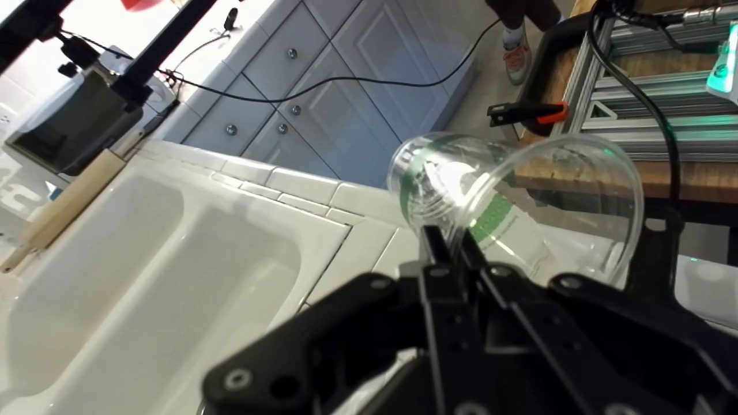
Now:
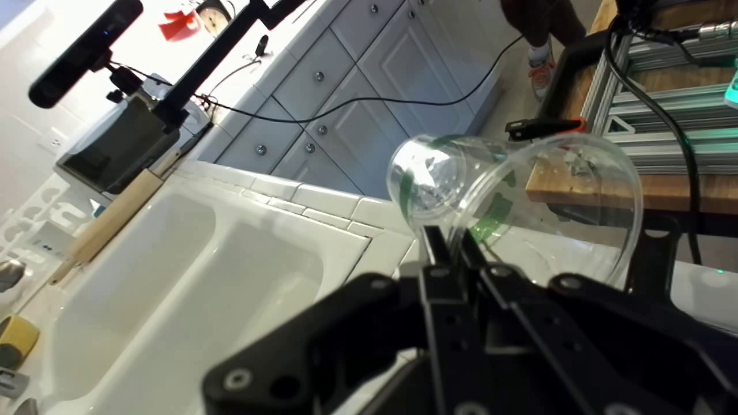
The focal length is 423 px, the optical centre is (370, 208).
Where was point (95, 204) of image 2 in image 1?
[51, 186]
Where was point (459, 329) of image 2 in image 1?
on the gripper
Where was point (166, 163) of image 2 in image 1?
[128, 143]
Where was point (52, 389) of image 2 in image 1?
[8, 384]
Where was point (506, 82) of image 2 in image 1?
[480, 65]
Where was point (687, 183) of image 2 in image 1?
[668, 170]
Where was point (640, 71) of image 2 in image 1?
[621, 55]
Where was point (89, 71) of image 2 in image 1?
[36, 40]
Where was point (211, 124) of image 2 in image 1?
[177, 102]
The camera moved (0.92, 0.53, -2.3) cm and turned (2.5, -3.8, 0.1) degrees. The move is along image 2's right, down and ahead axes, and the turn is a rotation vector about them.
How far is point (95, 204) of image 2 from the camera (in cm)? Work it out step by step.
In image 1: (51, 186)
Lens distortion: small
Without the rotation = (51, 186) rotated by (-2.5, 3.8, -0.1) degrees = (93, 206)
Disparity in x = 93 - 95 = -2 px, too small to triangulate
Depth ≈ 115.8 cm
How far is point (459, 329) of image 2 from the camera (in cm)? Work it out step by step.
In image 1: it moves with the camera, so can't triangulate
Depth ≈ 9.4 cm
